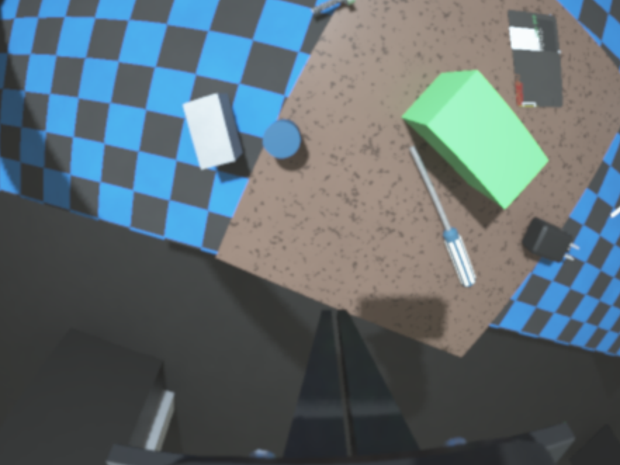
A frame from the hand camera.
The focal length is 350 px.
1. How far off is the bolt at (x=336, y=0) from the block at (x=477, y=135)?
13.7 cm
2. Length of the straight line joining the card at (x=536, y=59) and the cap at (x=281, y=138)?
22.8 cm
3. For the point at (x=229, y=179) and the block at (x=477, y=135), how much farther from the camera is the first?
7.9 cm
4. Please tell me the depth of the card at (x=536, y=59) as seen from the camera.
22.7 cm
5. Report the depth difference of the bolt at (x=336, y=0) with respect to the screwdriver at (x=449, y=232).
-6.9 cm
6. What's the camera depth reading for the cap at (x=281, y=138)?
23.7 cm
